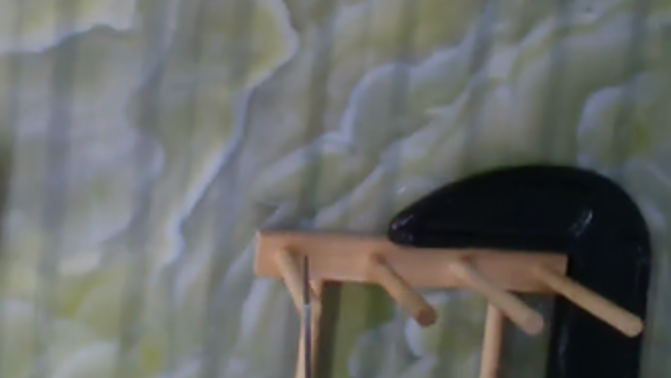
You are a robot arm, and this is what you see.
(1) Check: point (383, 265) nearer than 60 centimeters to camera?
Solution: Yep.
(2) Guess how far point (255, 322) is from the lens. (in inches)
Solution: 17.9 inches.
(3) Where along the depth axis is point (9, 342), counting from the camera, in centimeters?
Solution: 43.5 centimeters.
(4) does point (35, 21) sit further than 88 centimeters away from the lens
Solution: Nope.
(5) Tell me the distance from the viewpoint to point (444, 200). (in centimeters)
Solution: 44.6 centimeters.
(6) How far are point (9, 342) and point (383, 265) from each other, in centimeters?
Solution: 18.0 centimeters.
